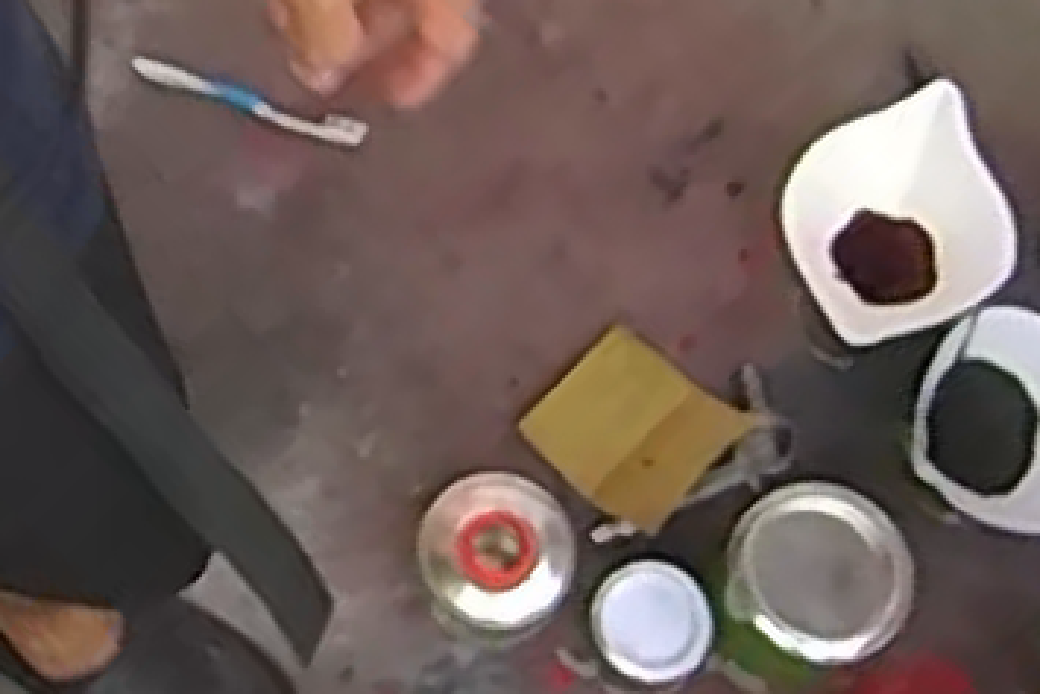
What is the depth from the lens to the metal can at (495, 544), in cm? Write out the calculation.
Edge pixels: (495, 471), (495, 638)
Physical span parallel to the image plane ≈ 11.2 cm
Span in pixels = 638 - 471 = 167 px
Focal length ≈ 1810 px
Distance from the camera = focal length * physical span / span in pixels = 1810 * 11.2 / 167 = 121.4 cm
